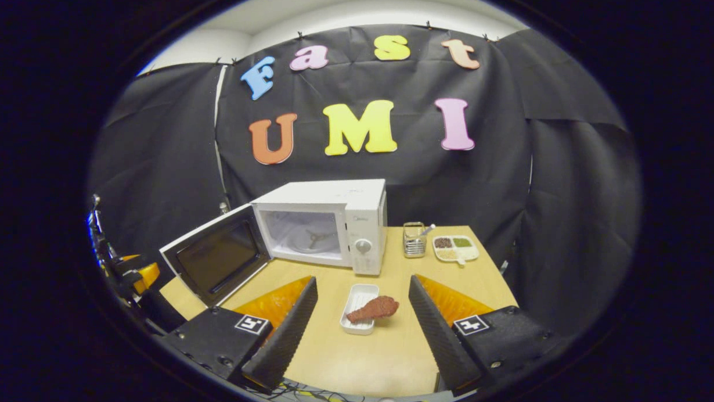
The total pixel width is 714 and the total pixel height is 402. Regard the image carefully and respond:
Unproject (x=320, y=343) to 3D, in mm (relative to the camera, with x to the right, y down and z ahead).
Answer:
(-82, 347, 280)

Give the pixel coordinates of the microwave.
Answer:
(321, 225)

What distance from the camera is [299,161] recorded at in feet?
3.079

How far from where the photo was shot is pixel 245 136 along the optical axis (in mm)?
916

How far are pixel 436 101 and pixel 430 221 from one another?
0.682m

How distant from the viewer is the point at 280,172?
0.968 m

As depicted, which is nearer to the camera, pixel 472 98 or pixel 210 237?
pixel 210 237

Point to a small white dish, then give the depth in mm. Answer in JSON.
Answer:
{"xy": [356, 297], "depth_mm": 412}

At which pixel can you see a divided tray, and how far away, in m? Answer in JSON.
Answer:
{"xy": [455, 247], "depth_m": 0.575}

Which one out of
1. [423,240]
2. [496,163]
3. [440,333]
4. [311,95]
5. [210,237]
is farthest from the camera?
[311,95]

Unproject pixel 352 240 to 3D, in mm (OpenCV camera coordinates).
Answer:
(-11, 112, 459)

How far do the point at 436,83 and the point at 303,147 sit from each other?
79.2 cm

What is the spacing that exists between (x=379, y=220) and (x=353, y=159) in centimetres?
53.0

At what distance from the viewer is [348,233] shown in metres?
0.454

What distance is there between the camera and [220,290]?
0.369 meters

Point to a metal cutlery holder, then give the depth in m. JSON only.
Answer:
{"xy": [413, 241], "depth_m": 0.595}

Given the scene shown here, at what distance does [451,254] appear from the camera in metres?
0.544

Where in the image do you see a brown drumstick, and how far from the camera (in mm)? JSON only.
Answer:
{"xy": [377, 309], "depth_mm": 312}

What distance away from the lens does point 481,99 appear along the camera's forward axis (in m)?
0.627

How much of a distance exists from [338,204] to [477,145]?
750 millimetres

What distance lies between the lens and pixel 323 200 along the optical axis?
49.0 cm

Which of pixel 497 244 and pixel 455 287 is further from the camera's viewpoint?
pixel 497 244
